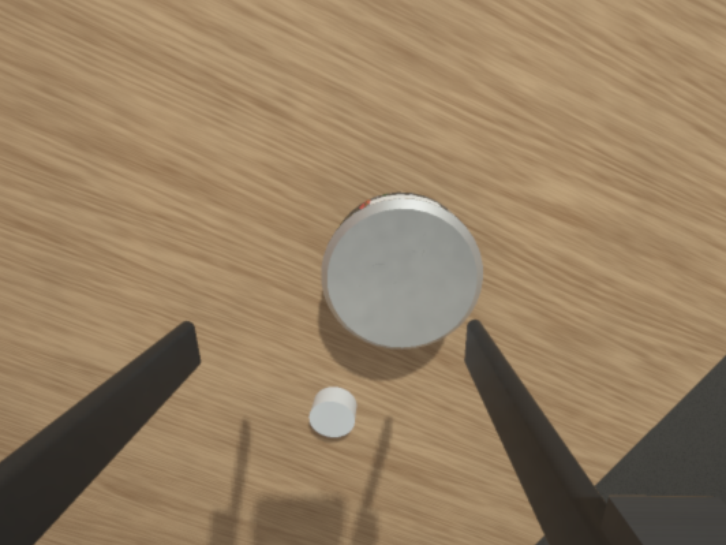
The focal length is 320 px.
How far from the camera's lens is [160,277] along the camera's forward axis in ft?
0.711

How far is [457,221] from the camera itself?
6.15 inches

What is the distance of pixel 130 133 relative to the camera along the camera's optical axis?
0.608ft

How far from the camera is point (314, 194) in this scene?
189 mm

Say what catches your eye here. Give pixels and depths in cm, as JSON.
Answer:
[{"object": "cap", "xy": [333, 411], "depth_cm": 22.7}, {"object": "can", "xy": [401, 271], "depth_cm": 16.4}]

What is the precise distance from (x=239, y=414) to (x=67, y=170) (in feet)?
0.644

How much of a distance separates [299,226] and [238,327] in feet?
0.282

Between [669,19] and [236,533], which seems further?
[236,533]

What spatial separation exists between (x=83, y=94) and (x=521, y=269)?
26.7 cm

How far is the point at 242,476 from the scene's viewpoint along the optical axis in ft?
0.912

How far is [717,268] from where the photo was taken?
185mm

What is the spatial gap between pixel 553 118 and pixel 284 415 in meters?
0.262

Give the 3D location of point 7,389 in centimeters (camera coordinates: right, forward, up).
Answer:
(-27.8, 26.3, -9.2)

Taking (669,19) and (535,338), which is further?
(535,338)

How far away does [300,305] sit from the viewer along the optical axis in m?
0.216

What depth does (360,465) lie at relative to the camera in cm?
26.3

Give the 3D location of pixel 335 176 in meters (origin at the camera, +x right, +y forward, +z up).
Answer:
(-0.015, 0.185, 0.054)
